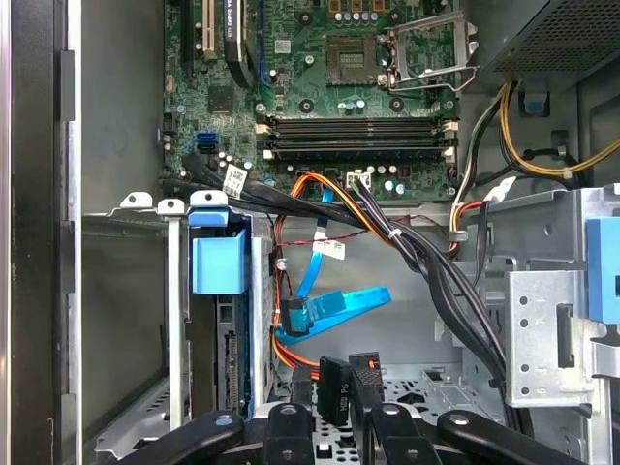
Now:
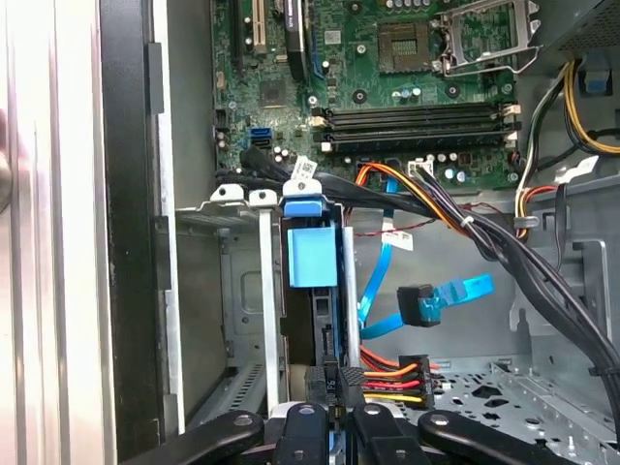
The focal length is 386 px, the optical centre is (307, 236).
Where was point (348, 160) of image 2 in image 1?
[290, 168]
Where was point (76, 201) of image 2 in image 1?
hidden
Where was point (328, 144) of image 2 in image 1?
[270, 152]
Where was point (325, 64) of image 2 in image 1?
[273, 73]
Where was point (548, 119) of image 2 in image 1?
[487, 137]
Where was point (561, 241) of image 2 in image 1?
[481, 256]
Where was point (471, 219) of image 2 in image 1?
[398, 231]
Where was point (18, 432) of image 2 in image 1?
out of view
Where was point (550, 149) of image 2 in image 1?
[489, 166]
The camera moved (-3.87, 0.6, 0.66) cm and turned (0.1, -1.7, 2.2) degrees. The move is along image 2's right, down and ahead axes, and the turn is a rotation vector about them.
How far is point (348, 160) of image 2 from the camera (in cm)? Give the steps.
Match in image 1: (290, 168)
Lens distortion: small
Without the rotation = (290, 168) rotated by (-0.1, 1.7, -2.2) degrees = (299, 169)
Shift in x = 299 − 348 = -49 px
Pixels from centre = 299 − 307 = -8 px
Depth = (focal length × move right − pixels from centre × move ahead) / shift = (386 × (-3.87) − (-8) × 0.66) / (-49) = (-1493.82 − (-5.28)) / (-49) = -1488.54 / (-49) = 30.4 cm
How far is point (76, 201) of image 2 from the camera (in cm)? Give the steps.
Match in image 1: hidden, so can't triangulate
Depth by eye ≈ 34.5 cm
